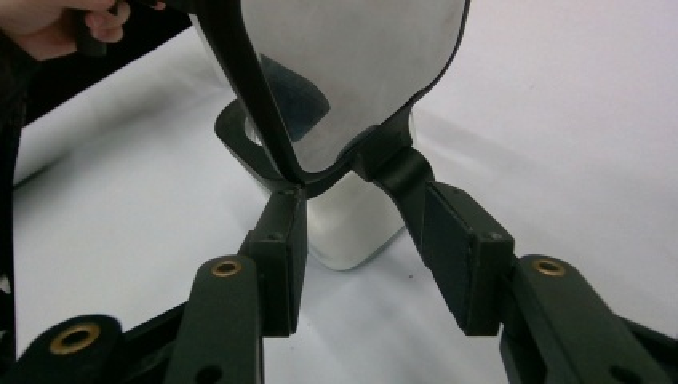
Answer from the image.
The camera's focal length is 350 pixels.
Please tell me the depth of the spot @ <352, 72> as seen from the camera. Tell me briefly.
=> 3.3 inches or so.
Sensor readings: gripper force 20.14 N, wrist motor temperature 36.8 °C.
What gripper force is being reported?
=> The gripper force is reported as 20.14 N.
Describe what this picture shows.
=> Two dark gripper jaws reach toward an object with black curved edges and a pale, rounded body on a white surface, with part of a person's hand at the top left.
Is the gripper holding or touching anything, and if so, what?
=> The right jaw appears to be touching a black curved part of the object in front of it.
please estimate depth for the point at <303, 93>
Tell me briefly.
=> 3.0 inches from the camera.
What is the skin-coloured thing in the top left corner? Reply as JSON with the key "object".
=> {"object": "hand"}
